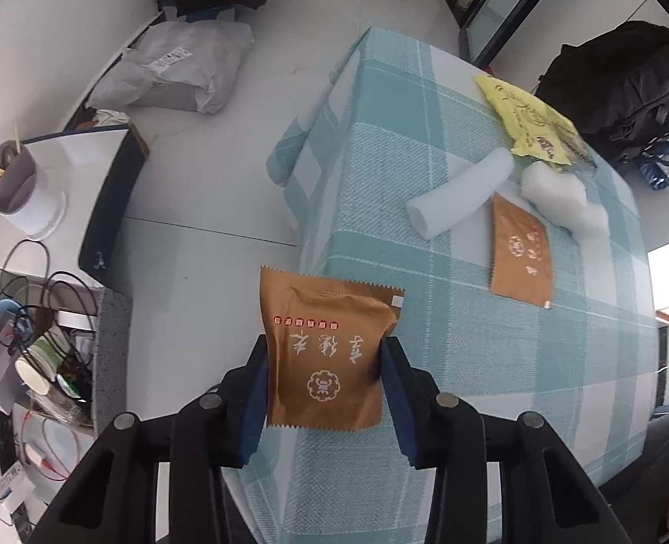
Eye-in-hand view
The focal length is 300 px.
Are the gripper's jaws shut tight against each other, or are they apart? Apart, open around a packet
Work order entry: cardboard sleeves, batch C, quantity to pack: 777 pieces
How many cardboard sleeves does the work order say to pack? 777 pieces
Could you estimate how far point <163, 91> is from the camera in millimeters? Approximately 508 millimeters.
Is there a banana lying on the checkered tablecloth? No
camera distance: point <407, 127> less than point <178, 276>? Return a boolean. True
how far away is the brown packet seen at <325, 353> from the camera in this shot
[millimeters] Approximately 108 millimeters.
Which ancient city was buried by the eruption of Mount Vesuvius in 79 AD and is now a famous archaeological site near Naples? Pompeii
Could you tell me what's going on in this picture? A black two-fingered gripper holds a brown packet near a table with a teal and white checkered cloth, where another brown packet, a yellow packet and some white objects lie, with a cluttered area of cables off to the left.
